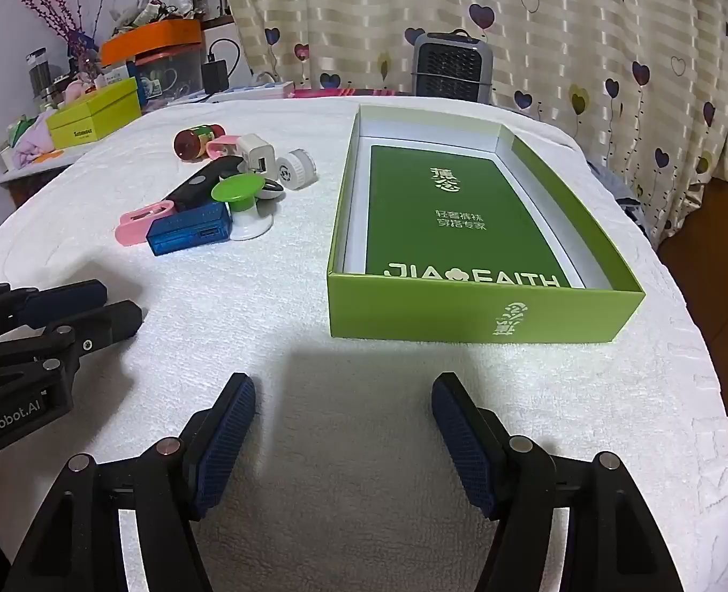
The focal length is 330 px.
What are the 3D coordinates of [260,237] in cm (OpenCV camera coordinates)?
(-6.2, -3.5, 18.8)

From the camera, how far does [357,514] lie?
0.09 meters

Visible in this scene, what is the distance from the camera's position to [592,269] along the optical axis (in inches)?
6.07

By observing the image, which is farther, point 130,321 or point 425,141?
point 425,141

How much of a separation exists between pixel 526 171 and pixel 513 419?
0.21 meters

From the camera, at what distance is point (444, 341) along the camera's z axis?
0.14 metres

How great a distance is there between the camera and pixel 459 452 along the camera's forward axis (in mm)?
87

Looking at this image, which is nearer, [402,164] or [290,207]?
[290,207]

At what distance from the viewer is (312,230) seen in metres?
0.19

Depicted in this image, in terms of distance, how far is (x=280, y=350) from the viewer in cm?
13.2

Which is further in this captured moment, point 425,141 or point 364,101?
point 364,101

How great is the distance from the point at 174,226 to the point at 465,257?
17.1 cm

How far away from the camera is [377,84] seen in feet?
2.13

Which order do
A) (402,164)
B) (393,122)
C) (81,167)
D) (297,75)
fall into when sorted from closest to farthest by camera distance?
(402,164) < (393,122) < (81,167) < (297,75)

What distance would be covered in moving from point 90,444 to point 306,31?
87.3 cm

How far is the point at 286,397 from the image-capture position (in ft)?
0.38

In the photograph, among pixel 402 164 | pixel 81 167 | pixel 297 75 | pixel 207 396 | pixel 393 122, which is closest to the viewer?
pixel 207 396

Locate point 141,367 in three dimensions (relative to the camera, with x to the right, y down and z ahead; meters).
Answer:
(-0.099, 0.033, 0.120)

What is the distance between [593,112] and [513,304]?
0.78 m

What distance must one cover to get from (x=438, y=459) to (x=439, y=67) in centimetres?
47.9

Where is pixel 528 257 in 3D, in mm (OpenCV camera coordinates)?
(98, -23, 177)

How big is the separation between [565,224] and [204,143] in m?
0.31

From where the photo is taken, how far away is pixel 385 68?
61.6cm
